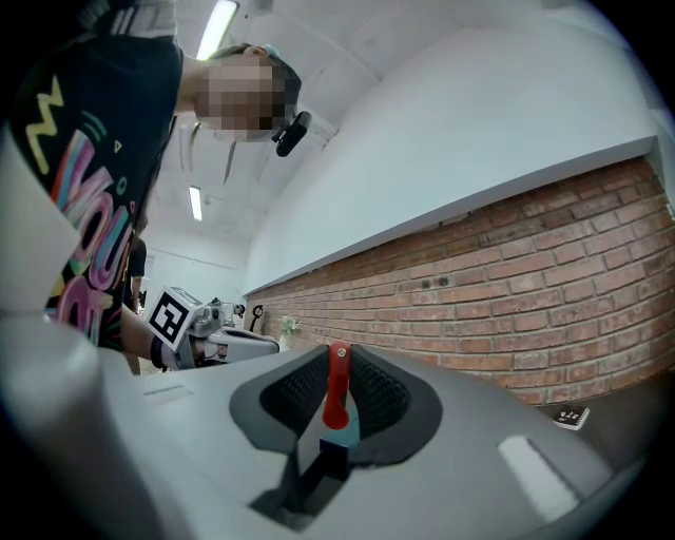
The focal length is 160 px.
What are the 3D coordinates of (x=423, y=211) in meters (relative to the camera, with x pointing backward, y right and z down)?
(-0.515, 0.299, -0.191)

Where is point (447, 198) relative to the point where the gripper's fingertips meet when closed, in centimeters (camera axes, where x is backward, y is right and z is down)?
(-34.3, 36.7, -27.3)

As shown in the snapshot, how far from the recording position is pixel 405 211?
0.575 meters

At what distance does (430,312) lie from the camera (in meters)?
0.544

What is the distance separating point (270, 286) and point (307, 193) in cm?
141.0

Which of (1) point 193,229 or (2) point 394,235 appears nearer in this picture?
(2) point 394,235

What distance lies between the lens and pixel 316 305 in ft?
3.775

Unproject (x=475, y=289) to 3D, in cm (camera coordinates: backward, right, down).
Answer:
(-44.1, 45.7, 8.3)

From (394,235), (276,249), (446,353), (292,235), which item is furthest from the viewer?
(276,249)

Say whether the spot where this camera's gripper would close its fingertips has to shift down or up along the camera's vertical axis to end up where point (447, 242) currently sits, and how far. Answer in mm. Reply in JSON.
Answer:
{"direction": "up", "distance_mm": 142}

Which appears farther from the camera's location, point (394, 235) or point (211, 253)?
point (211, 253)

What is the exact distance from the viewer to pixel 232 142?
4.484 feet

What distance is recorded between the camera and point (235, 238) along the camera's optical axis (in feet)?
12.208

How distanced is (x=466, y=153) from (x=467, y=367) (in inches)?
28.69

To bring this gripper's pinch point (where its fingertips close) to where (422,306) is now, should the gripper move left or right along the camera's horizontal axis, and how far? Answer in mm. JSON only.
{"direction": "right", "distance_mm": 333}

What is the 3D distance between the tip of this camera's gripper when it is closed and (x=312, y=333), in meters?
1.113

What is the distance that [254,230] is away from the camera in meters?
3.736

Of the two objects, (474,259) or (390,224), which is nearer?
(474,259)

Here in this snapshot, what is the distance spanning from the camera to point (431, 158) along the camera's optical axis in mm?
509

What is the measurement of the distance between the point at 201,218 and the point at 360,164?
148.52 inches

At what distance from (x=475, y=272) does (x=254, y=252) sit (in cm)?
352.8

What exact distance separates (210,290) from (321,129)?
3947 mm

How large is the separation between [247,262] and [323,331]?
357.6 centimetres

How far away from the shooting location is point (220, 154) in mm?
1455

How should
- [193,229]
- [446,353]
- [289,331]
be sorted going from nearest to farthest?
[446,353] → [289,331] → [193,229]

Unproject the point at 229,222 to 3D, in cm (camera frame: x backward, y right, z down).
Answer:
(-333.0, -265.1, -103.5)

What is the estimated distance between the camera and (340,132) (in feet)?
4.203
